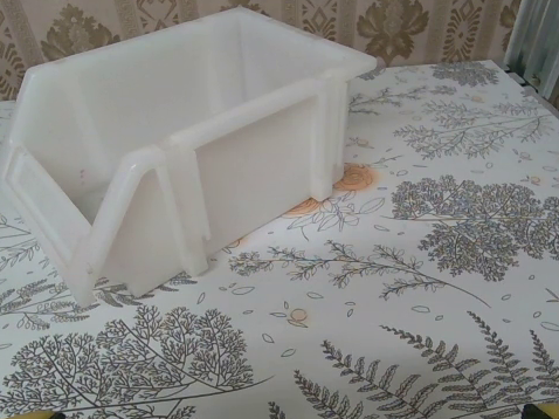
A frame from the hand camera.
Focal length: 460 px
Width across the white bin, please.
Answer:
18.0 cm
